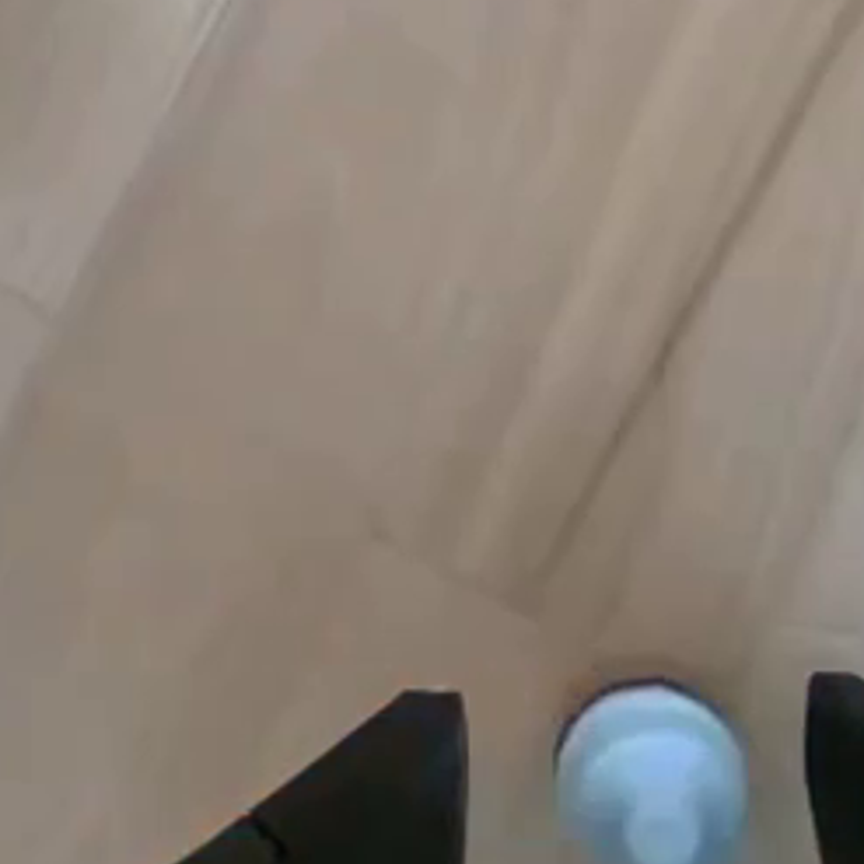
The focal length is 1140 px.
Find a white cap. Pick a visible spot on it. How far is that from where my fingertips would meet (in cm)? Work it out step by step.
Where the fingertips would meet: at (638, 716), depth ~ 10.9 cm
White cap: at (652, 778), depth ~ 11.8 cm
Forward = object depth - fingertip depth = 11.8 - 10.9 = 0.9 cm
Right of the fingertips ~ 0.2 cm
Down from the fingertips ~ 0.8 cm
Distance = sqrt(forward**2 + right**2 + down**2) = sqrt(0.9**2 + 0.2**2 + 0.8**2) = 1.2 cm
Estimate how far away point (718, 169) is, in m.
0.142
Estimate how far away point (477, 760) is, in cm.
13.9
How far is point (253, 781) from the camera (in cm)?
13.9
